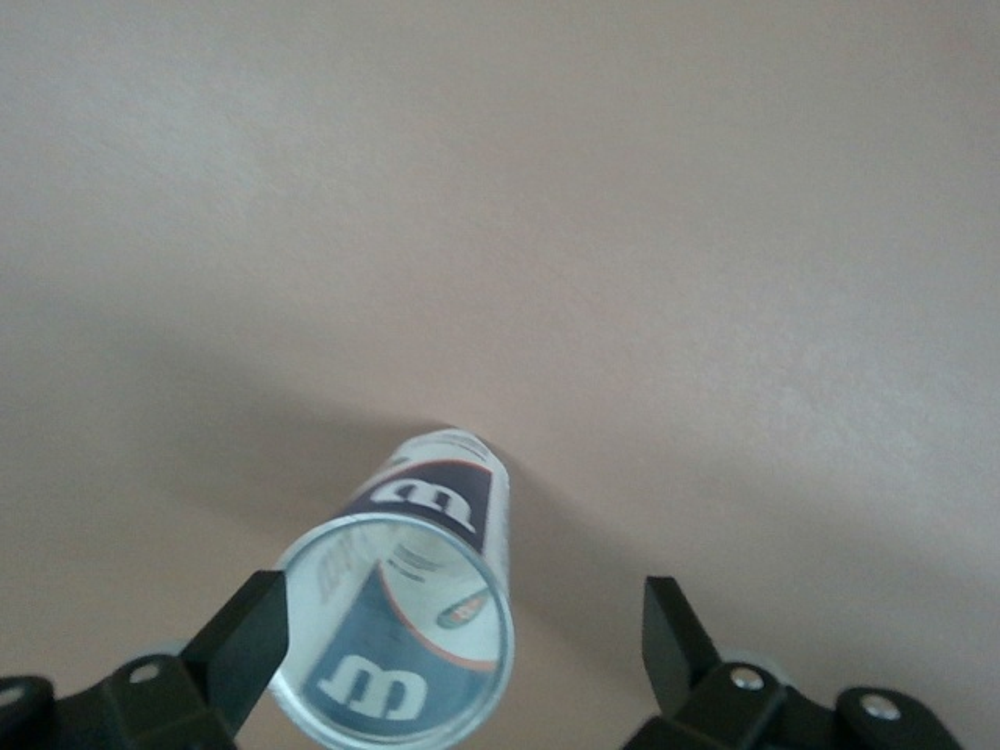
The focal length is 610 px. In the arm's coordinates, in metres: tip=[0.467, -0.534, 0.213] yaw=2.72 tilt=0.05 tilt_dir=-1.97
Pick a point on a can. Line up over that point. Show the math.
Can: at (441, 505)
Going straight down, the gripper lands at: (472, 576)
Gap right in the picture ≈ -0.013 m
Gap up in the picture ≈ 0.016 m
Picture right, in the arm's axes = (cos(yaw), sin(yaw)) = (cos(2.72), sin(2.72)) = (-0.912, 0.409)
Picture up, in the arm's axes = (-sin(yaw), cos(yaw)) = (-0.409, -0.912)
Move = gap right × picture right + gap up × picture up = -0.013 × (-0.912, 0.409) + 0.016 × (-0.409, -0.912) = (0.005, -0.020) m
Goal = tip + move = (0.467, -0.534) + (0.005, -0.020) = (0.472, -0.554) m
Length of the move = √(0.005² + (-0.020)²) = 0.021 m
Lined up before moving (within 0.02 m)? 0.021 ≥ 0.02, so no
